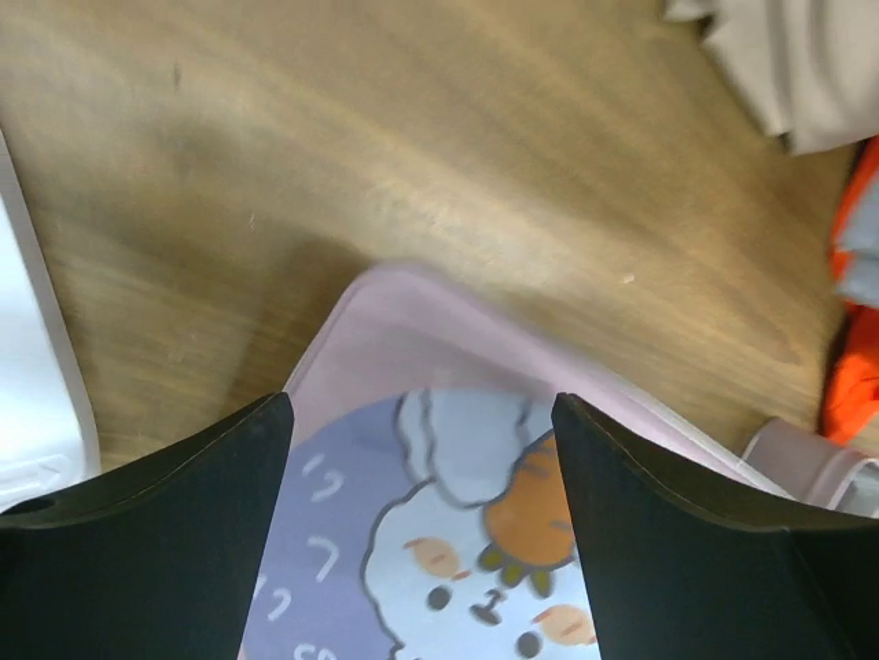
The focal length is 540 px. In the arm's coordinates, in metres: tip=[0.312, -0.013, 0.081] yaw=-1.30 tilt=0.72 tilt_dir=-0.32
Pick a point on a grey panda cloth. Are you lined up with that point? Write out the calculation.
Grey panda cloth: at (801, 58)
Spot straight below the gripper: (349, 339)
Error right in the picture ≈ 0.213 m
Error up in the picture ≈ 0.112 m
Picture right, in the arm's axes = (cos(yaw), sin(yaw)) = (cos(-1.30), sin(-1.30)) = (0.267, -0.964)
Picture up, in the arm's axes = (-sin(yaw), cos(yaw)) = (0.964, 0.267)
Move = error right × picture right + error up × picture up = 0.213 × (0.267, -0.964) + 0.112 × (0.964, 0.267) = (0.165, -0.175) m
Goal = tip + move = (0.312, -0.013) + (0.165, -0.175) = (0.477, -0.188) m
Distance to move = √(0.165² + (-0.175)²) = 0.241 m
Lined up (within 0.02 m)? 0.241 ≥ 0.02, so no
